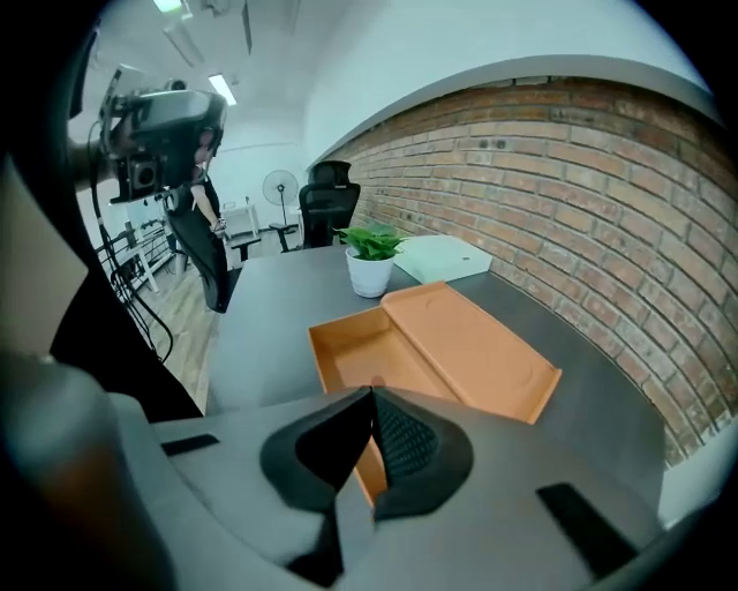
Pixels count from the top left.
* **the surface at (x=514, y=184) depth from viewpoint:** 40cm
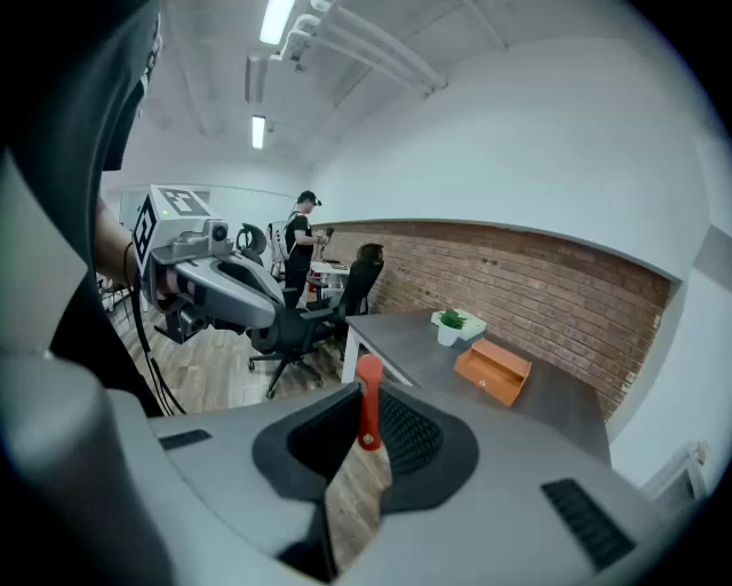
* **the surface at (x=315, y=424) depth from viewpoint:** 6cm
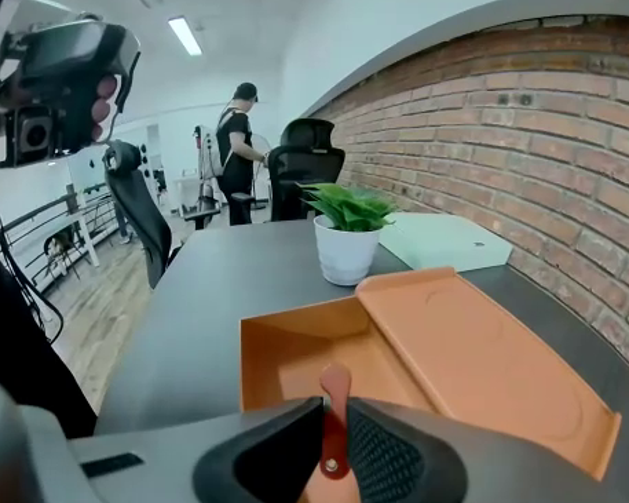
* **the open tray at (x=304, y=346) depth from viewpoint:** 22cm
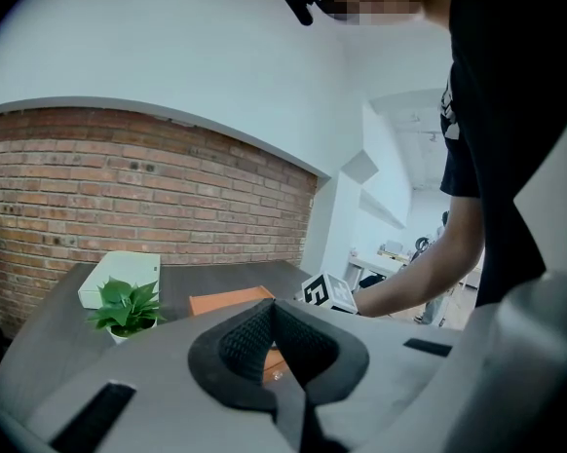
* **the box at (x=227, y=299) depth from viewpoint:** 40cm
